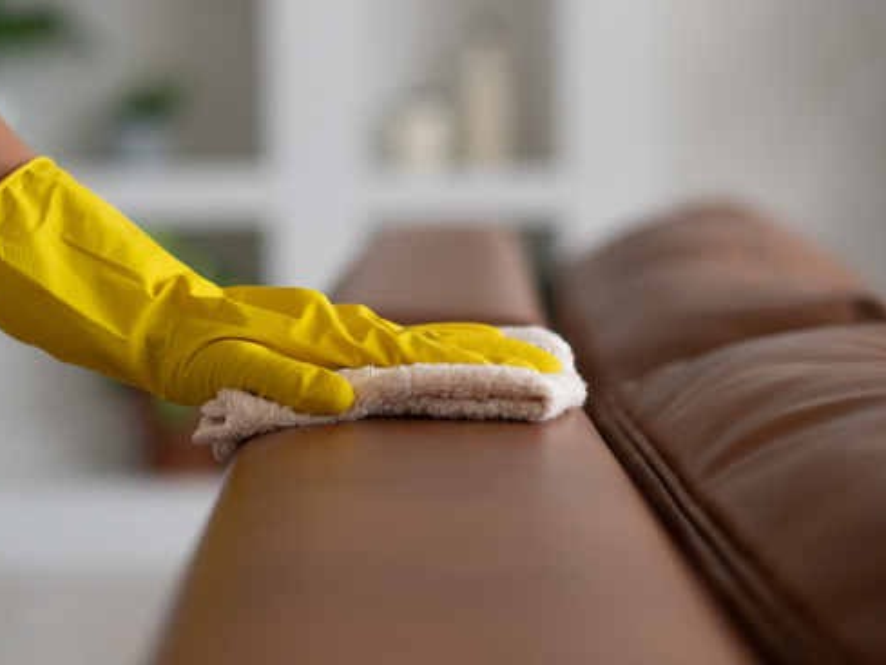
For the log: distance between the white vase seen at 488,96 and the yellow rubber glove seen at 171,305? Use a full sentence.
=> The straight-line distance between the white vase seen at 488,96 and the yellow rubber glove seen at 171,305 is 1.71 m.
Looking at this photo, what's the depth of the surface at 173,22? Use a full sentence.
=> From the lens, the surface at 173,22 is about 2.75 m away.
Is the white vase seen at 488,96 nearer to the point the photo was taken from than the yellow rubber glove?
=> nope
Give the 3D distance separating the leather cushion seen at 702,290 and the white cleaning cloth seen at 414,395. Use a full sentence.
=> The distance from the leather cushion seen at 702,290 to the white cleaning cloth seen at 414,395 is 0.29 m.
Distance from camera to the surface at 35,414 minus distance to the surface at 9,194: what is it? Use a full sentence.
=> From the viewpoint, the surface at 35,414 is farther than the surface at 9,194 by approximately 1.89 m.
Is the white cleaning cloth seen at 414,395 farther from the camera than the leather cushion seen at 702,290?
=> nope
